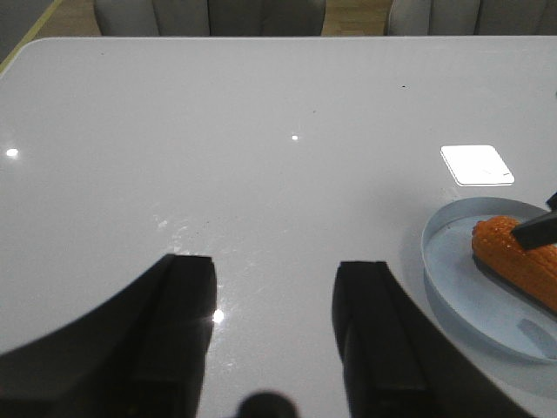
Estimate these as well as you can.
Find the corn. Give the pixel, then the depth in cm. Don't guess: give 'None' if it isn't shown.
None
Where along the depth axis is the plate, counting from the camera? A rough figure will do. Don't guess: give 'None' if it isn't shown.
About 40 centimetres.
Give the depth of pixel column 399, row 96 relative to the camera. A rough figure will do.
Roughly 65 centimetres from the viewpoint.
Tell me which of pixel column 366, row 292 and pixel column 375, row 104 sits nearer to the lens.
Going with pixel column 366, row 292.
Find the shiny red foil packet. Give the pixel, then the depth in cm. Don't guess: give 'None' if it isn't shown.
None
